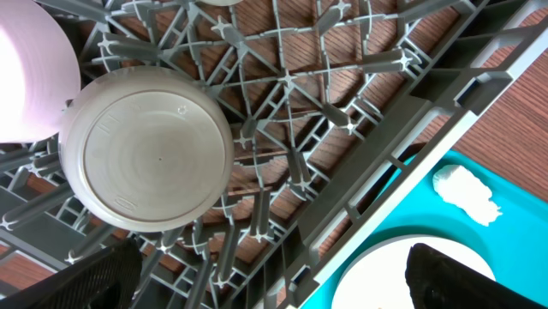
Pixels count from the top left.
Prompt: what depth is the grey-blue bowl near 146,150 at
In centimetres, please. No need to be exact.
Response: 17 centimetres

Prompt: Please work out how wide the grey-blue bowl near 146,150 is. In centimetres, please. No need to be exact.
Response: 10 centimetres

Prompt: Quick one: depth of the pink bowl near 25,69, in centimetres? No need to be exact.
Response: 19 centimetres

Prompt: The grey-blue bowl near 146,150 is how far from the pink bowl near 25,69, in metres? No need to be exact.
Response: 0.11 metres

